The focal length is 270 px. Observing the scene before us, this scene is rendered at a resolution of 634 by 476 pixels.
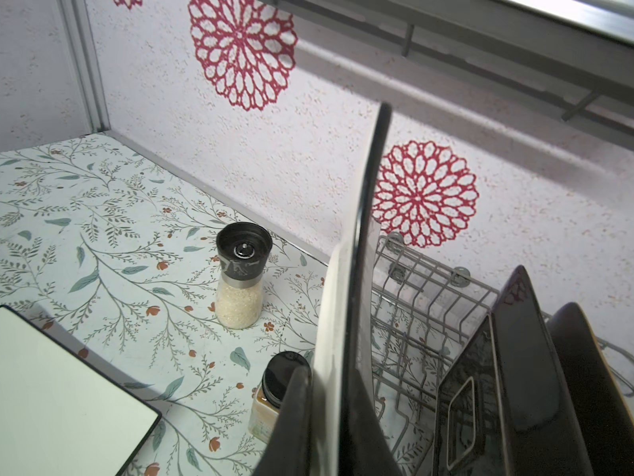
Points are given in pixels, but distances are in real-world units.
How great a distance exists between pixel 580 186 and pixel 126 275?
2.010ft

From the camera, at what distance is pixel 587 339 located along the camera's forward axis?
0.689ft

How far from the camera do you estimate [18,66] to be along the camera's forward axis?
20.66 inches

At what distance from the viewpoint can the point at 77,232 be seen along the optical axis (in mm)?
420

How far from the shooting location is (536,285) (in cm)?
39.9

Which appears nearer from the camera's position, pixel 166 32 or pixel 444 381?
pixel 444 381

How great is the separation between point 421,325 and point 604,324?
257mm

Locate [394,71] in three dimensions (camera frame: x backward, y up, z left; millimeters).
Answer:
(-353, 212, -106)

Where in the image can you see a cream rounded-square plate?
[345,308]

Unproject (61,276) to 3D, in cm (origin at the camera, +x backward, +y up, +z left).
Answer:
(-36.5, -4.7, 33.6)

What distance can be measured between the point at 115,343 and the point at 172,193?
0.295 meters

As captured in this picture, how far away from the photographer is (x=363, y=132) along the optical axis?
1.347ft

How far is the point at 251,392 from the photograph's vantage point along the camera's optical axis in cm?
32.1

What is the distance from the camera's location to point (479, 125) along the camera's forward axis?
33.7 centimetres

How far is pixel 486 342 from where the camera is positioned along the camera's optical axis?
23.7 cm

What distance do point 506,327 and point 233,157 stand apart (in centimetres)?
51.8

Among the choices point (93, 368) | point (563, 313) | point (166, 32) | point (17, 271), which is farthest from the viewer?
point (166, 32)
